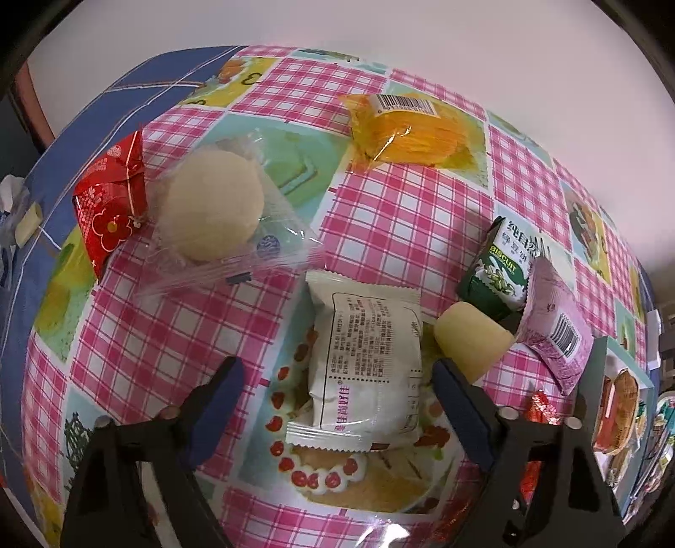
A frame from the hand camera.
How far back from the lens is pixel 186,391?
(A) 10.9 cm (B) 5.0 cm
A
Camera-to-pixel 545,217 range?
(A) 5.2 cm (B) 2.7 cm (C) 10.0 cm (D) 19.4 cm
D
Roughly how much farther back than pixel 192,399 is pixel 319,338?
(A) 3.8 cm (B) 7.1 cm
A
